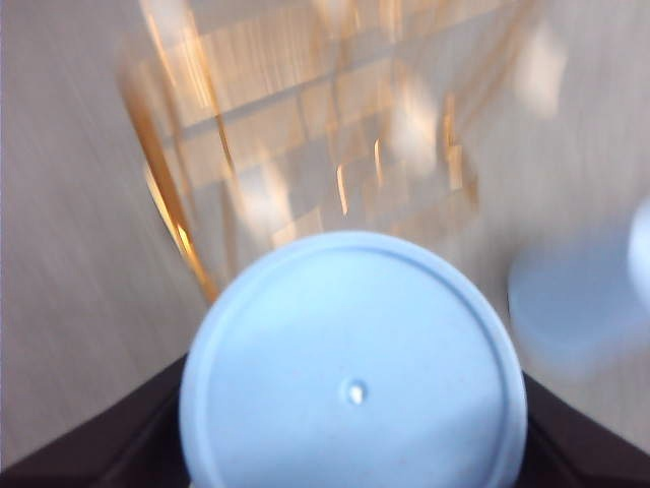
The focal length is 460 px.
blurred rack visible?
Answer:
yes
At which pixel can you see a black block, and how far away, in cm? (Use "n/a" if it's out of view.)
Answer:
n/a
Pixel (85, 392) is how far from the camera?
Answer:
29.3 cm
